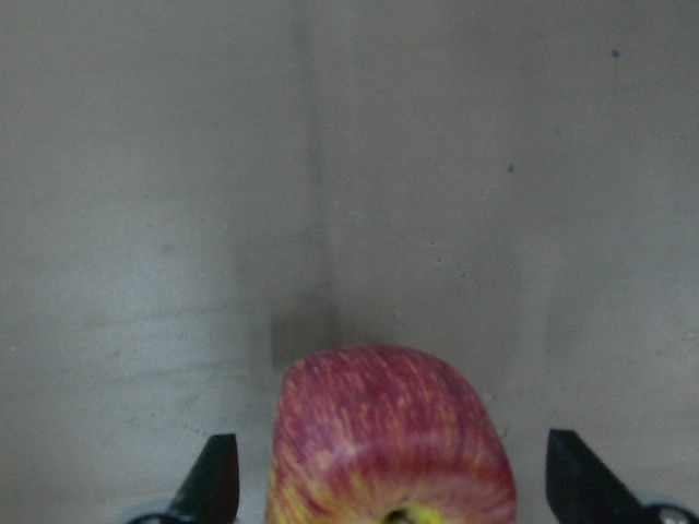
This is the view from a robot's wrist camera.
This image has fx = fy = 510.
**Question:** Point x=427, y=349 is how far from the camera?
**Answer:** about 17.2 centimeters

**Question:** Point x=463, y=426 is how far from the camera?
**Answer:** about 11.4 centimeters

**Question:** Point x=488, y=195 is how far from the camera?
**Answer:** about 16.4 centimeters

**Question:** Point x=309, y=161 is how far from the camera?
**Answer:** about 15.9 centimeters

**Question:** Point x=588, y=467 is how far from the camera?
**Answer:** about 12.2 centimeters

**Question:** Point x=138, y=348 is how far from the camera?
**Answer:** about 16.7 centimeters

